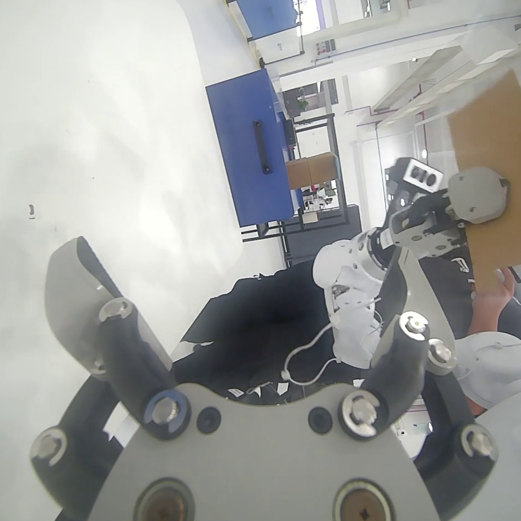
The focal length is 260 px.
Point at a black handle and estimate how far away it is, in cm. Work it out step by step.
Position in the image: (255, 123)
Opposite edges: (256, 120), (267, 173)
Span in pixels = sqrt((267 - 256)^2 + (173 - 120)^2) = 54 px
True span: about 13.9 cm
Distance from the camera = focal length * true span / span in pixels = 260 * 13.9 / 54 = 66.9 cm
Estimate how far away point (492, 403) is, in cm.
45.3
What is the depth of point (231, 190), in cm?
72.3
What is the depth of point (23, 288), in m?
0.181
